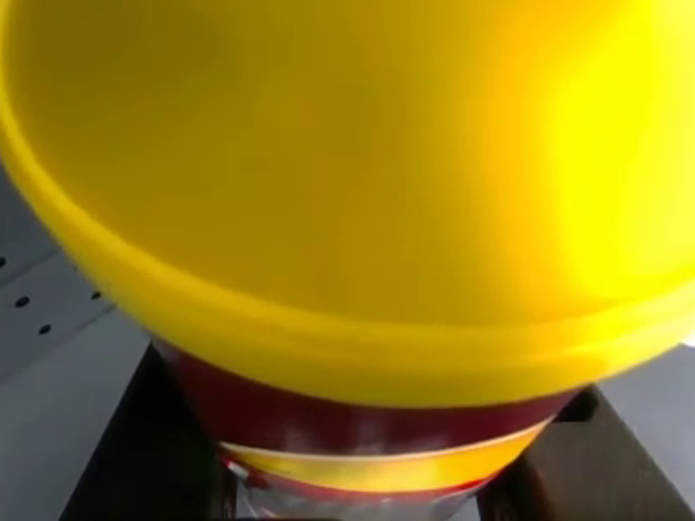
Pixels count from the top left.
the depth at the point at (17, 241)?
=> Around 21.0 centimeters
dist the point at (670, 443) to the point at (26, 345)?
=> Around 26.3 centimeters
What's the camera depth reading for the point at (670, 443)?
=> Around 24.2 centimeters
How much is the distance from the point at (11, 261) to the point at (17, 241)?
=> Around 0.9 centimeters
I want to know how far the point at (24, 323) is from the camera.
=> Around 23.3 centimeters
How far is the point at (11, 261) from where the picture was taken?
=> Around 21.4 centimeters
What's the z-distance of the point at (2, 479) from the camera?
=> Around 21.8 centimeters
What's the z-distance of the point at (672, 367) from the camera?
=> Around 26.0 centimeters
